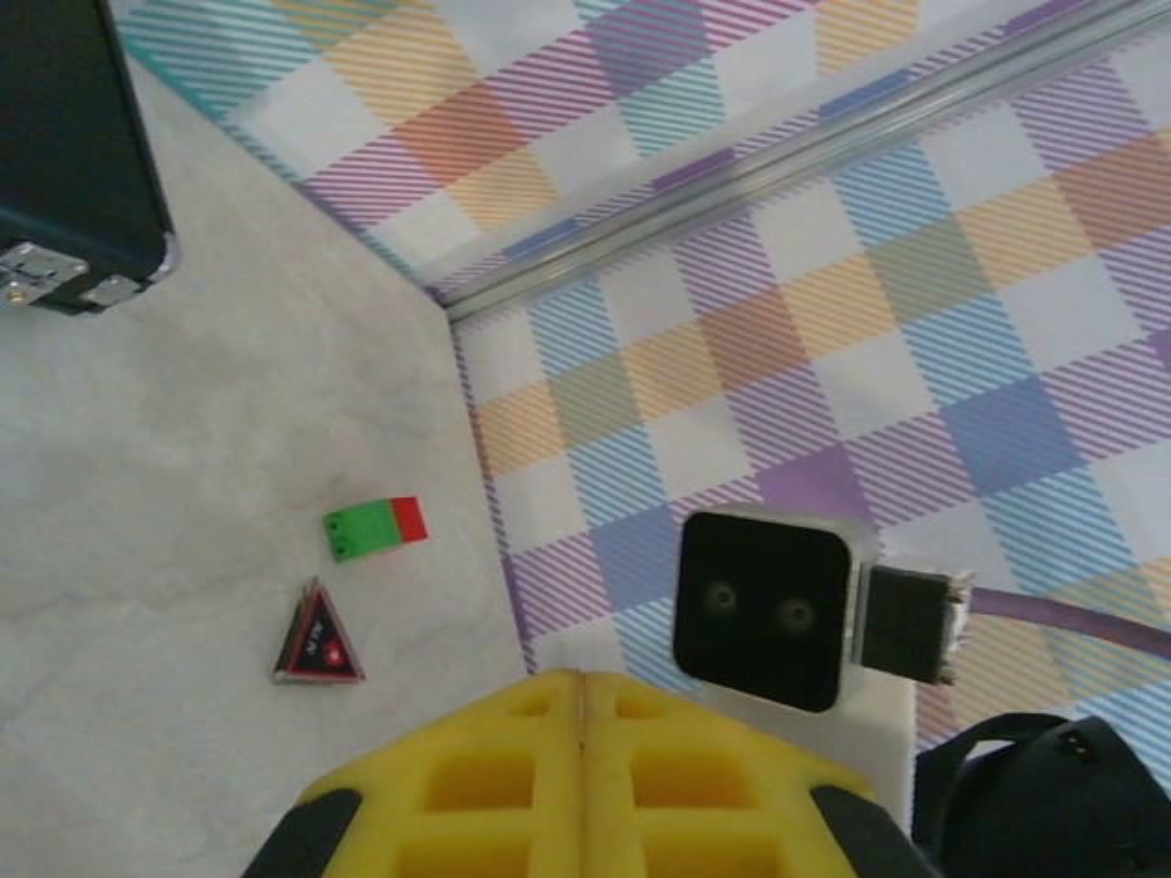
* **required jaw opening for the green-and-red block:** 3.2 cm
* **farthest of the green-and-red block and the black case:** the green-and-red block
